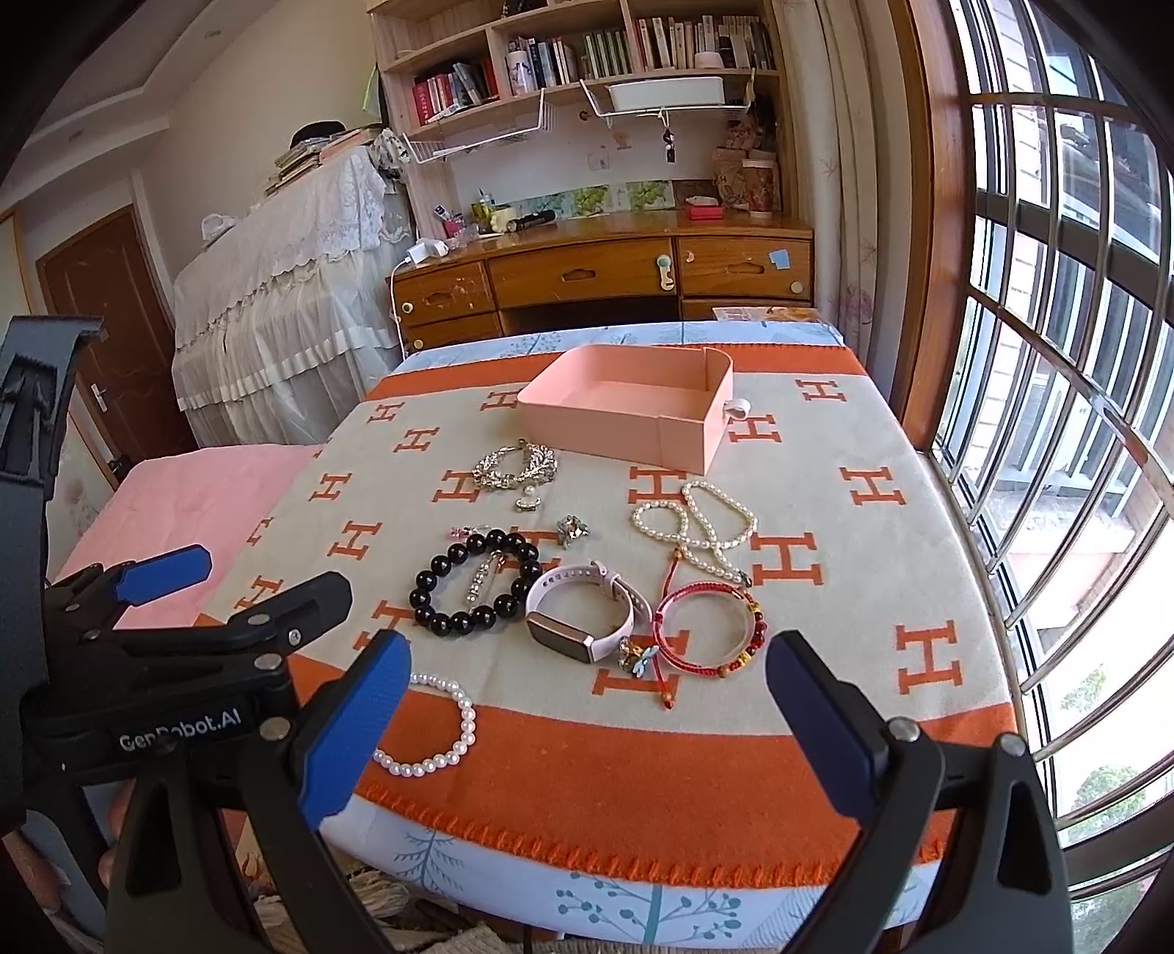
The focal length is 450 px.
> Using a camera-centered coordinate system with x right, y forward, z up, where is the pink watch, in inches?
-0.6, 9.5, -2.9
